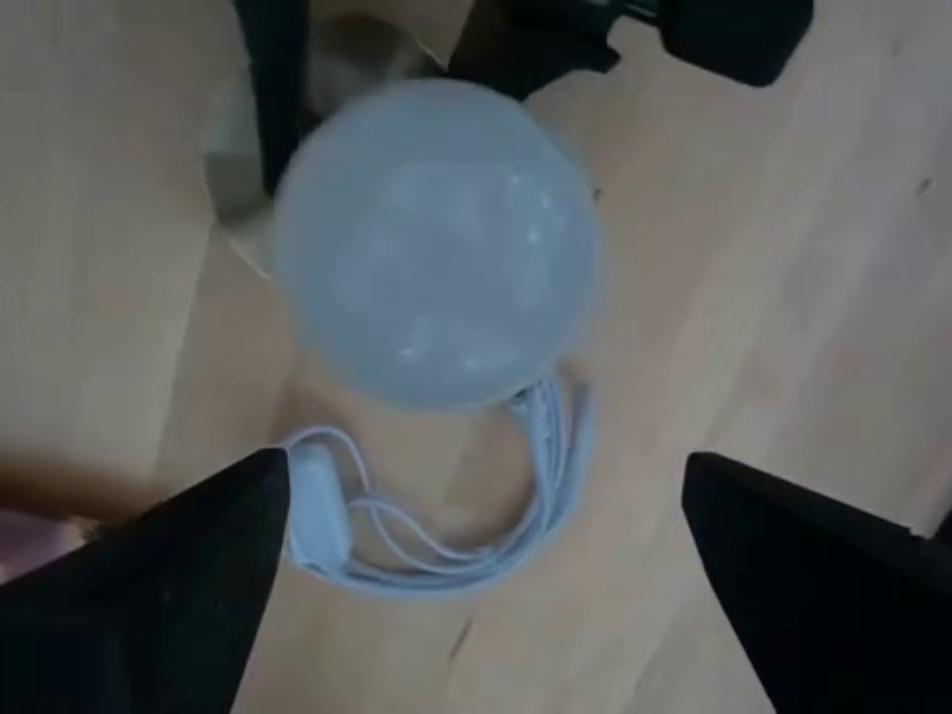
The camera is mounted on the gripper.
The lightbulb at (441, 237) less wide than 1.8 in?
no
